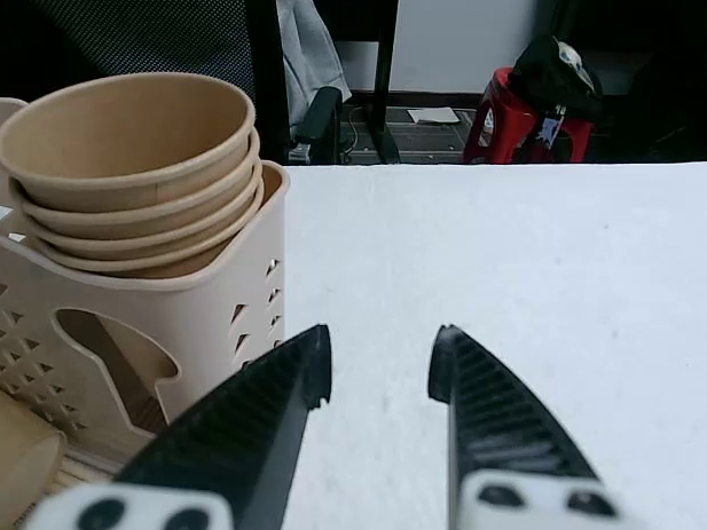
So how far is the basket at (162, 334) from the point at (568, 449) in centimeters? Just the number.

12.2

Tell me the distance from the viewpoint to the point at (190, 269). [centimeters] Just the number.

15.6

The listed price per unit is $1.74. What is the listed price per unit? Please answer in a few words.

$1.74 per unit

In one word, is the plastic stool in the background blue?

Red

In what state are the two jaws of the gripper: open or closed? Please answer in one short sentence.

The jaws of the gripper are open.

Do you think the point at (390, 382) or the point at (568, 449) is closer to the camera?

point at (568, 449)

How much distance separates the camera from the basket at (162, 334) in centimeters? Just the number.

16.2

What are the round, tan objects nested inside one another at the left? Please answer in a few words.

A stack of paper bowls

